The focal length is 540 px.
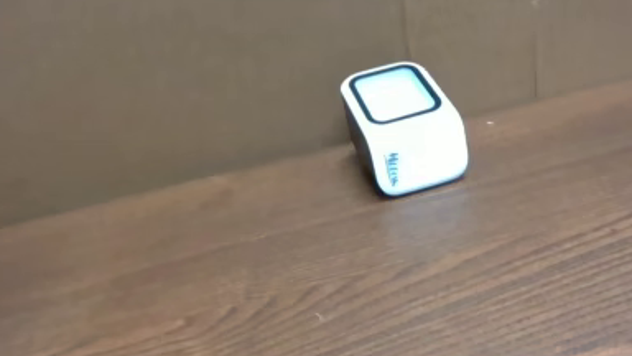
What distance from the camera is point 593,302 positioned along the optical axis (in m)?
0.329

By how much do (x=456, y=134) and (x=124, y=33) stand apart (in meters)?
0.362

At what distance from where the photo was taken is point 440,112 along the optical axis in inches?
19.30

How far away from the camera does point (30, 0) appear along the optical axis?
55.8 centimetres

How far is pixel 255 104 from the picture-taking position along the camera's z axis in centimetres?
62.3

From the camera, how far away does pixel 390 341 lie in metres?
0.335

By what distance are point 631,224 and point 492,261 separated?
10.8cm

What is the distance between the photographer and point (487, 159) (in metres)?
0.529

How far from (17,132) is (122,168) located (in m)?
0.121

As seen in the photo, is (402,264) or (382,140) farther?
(382,140)

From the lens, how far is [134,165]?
0.645m

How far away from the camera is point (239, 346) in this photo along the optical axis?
1.177ft

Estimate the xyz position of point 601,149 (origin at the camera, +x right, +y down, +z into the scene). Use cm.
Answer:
(26.8, -2.7, 50.0)

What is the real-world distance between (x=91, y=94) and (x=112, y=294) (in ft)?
0.846

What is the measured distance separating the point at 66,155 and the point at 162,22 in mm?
198

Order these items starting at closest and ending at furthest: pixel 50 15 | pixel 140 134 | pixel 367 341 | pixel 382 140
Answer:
pixel 367 341, pixel 382 140, pixel 50 15, pixel 140 134

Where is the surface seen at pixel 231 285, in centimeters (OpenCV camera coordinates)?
(-6.8, 8.6, 42.4)

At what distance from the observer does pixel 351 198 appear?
0.513 m

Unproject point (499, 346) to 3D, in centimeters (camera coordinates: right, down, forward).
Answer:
(11.0, 10.1, 31.3)

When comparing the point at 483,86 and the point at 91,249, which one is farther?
the point at 483,86

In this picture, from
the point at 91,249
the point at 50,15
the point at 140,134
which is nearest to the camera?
the point at 91,249

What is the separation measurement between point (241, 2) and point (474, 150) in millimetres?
288

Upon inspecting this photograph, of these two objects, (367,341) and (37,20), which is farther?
(37,20)
